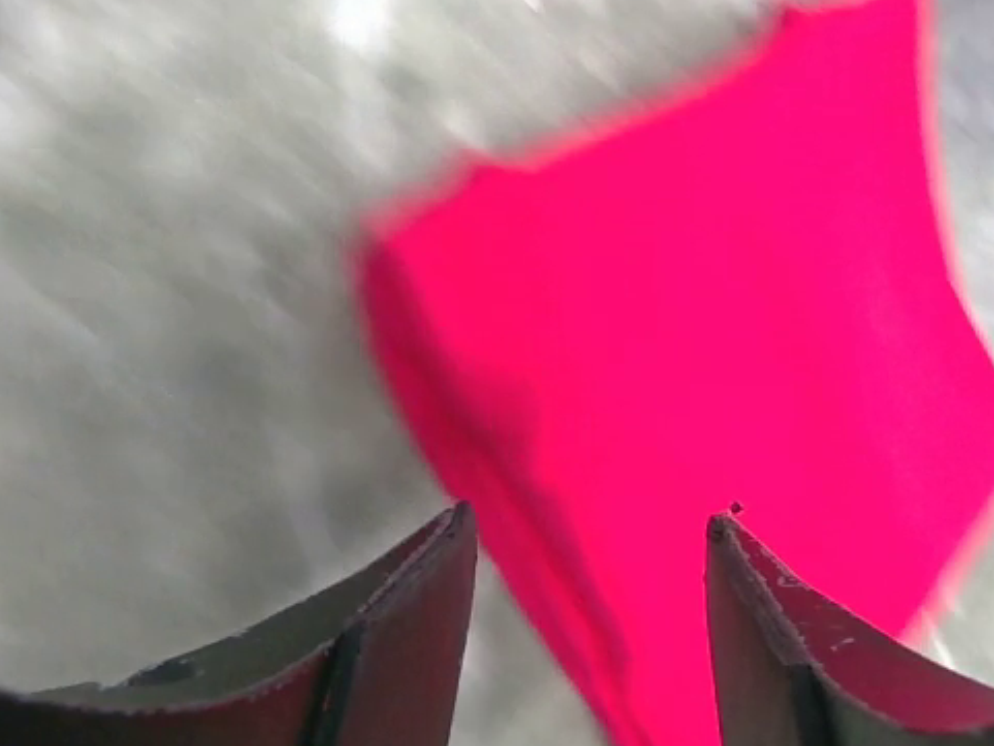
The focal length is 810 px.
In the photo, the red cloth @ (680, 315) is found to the right of the gripper.
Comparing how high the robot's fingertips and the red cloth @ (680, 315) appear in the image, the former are lower.
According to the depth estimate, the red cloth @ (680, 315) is 25 cm from the camera.
